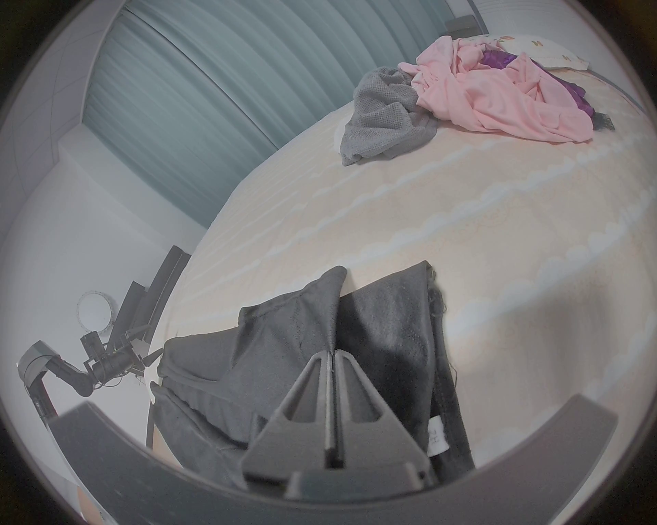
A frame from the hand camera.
The spot at (200, 144) sits 126.9 cm from the camera.
Depth comparison of the spot at (213, 136) and the spot at (452, 397): the farther is the spot at (213, 136).
The spot at (395, 172) lies at roughly 19.4 cm from the camera.
The spot at (231, 235) appears at a camera distance of 47.4 cm.
The scene depth at the spot at (429, 332) is 8.3 cm.
From where the picture was taken, the spot at (183, 204) is about 193.8 cm away.
